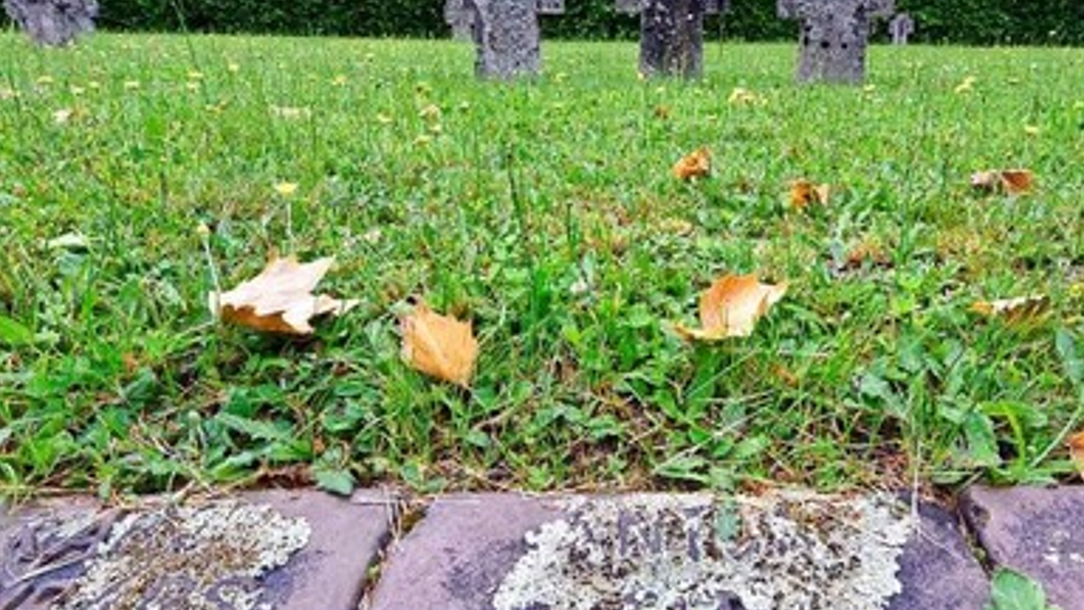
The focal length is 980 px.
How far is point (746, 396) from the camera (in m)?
0.91
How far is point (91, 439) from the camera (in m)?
0.86
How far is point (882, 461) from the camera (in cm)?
87.3
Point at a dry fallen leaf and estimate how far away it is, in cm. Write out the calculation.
Position in the image: (280, 297)
Edges: (213, 312), (357, 303)
Size in pixels = sqrt((357 - 213)**2 + (312 - 303)**2) = 144 px
Physical size ~ 14.1 cm
Depth = focal length * physical size / size in pixels = 980 * 14.1 / 144 = 96.0 cm
